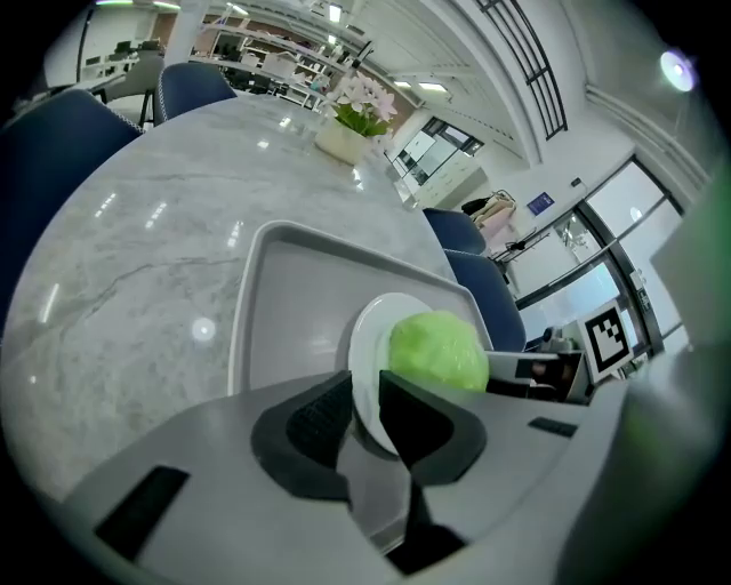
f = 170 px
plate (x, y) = (371, 343)
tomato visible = 0
